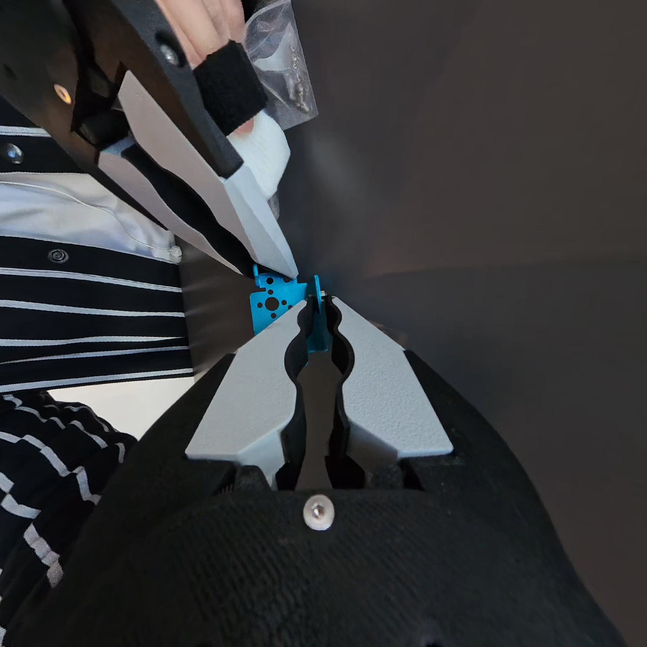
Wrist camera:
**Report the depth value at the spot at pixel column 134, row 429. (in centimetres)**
84.0 centimetres

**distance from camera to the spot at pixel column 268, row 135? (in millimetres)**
135 millimetres

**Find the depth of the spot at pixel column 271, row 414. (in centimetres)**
7.3 centimetres

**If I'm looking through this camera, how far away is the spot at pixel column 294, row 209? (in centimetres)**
16.2 centimetres

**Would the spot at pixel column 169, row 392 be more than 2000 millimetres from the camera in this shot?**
no

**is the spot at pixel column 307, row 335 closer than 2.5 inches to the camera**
no

